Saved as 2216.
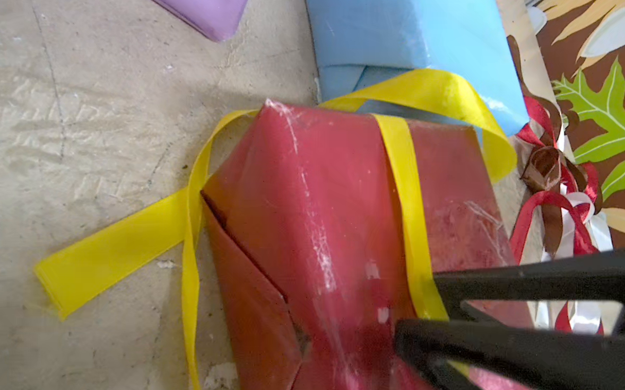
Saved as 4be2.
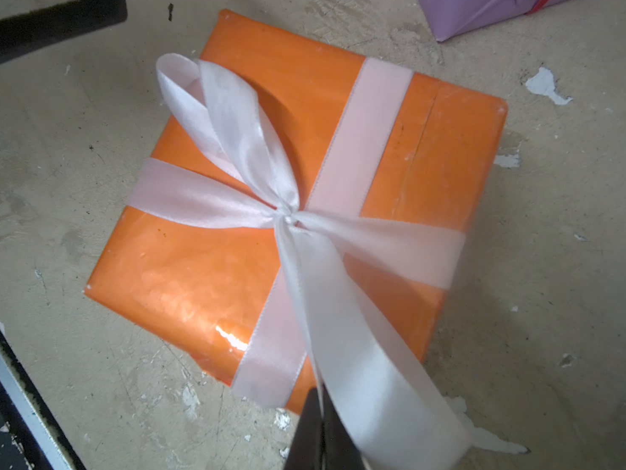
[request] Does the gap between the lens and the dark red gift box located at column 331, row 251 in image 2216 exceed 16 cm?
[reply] No.
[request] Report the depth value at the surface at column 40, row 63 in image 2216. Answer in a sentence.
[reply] The surface at column 40, row 63 in image 2216 is at a depth of 14.9 cm.
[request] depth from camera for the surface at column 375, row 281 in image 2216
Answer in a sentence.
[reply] The range from the camera to the surface at column 375, row 281 in image 2216 is 12.6 cm.
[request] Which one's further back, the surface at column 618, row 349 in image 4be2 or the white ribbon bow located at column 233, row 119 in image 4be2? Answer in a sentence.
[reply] Between the surface at column 618, row 349 in image 4be2 and the white ribbon bow located at column 233, row 119 in image 4be2, the greater distance from the camera belongs to the surface at column 618, row 349 in image 4be2.
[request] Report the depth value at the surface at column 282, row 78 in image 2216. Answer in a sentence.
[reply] In camera coordinates, the surface at column 282, row 78 in image 2216 has a depth of 23.1 cm.
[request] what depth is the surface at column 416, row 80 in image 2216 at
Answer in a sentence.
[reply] The picture puts the surface at column 416, row 80 in image 2216 at a depth of 18.8 cm.
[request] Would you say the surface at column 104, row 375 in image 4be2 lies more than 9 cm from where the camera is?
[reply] Yes.
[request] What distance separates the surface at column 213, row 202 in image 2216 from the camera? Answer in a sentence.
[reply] The surface at column 213, row 202 in image 2216 has a depth from the camera of 16.1 cm.
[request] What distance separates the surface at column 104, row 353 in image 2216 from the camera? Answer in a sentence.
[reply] The surface at column 104, row 353 in image 2216 lies at roughly 12.9 cm from the camera.
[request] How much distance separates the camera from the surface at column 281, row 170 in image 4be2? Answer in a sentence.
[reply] The distance between the lens and the surface at column 281, row 170 in image 4be2 is 11.1 cm.
